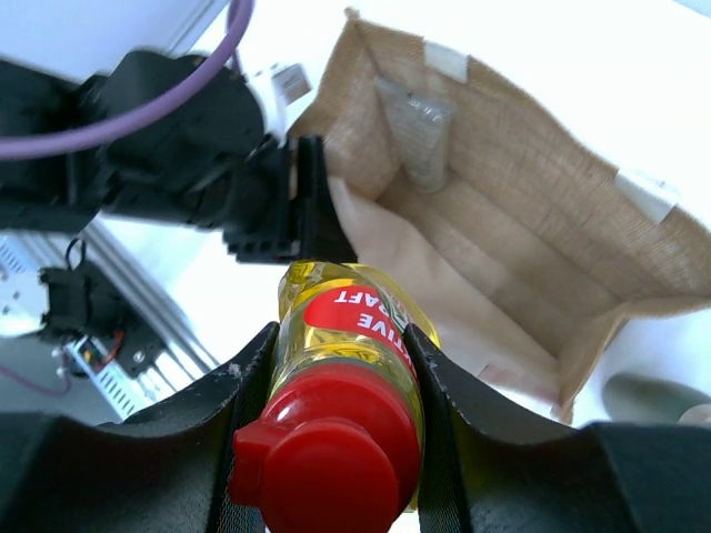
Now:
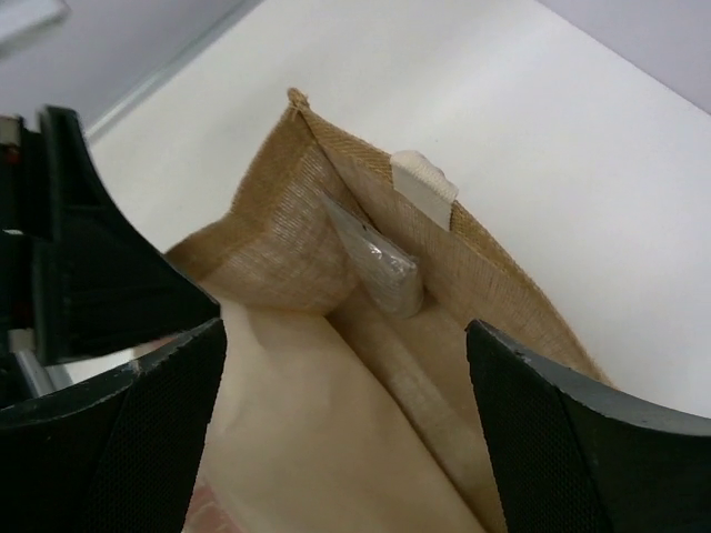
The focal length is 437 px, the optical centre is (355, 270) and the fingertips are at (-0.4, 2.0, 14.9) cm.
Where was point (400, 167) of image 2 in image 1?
[429, 43]
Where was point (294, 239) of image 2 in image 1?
[361, 121]
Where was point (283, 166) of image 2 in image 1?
[347, 64]
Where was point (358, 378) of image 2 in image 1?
[410, 237]
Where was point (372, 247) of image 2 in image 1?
[418, 105]
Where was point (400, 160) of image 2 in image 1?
[428, 39]
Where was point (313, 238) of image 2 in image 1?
[372, 121]
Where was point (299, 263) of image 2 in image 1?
[368, 141]
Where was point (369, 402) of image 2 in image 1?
[421, 253]
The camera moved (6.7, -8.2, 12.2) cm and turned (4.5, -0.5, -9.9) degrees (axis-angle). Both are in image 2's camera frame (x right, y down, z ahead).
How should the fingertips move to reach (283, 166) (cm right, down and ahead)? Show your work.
In image 1: (347, 64)
Lens distortion: small
Corrected for the turn = (347, 64) rotated by (-4.5, 0.5, 9.9) degrees = (382, 106)
Disparity in x = 382 - 283 = 99 px
Pixels from centre = 382 - 355 = 27 px
Depth = (focal length * move right - pixels from centre * move ahead) / disparity = (437 * 6.7 - 27 * 12.2) / 99 = (2927.9 - 329.4) / 99 = 2598.5 / 99 = 26.2 cm
Right of the camera = (x - centre x) * depth / focal length = (283 - 355) * 26.2 / 437 = -4.3 cm
Down from the camera = (y - centre y) * depth / focal length = (166 - 270) * 26.2 / 437 = -6.2 cm
From the fingertips = (right, down, depth) - fingertips = (-4.3, -6.2, 26.2) - (-0.4, 2.0, 14.9) = (-3.9, -8.2, 11.3) cm
Between the fingers? no
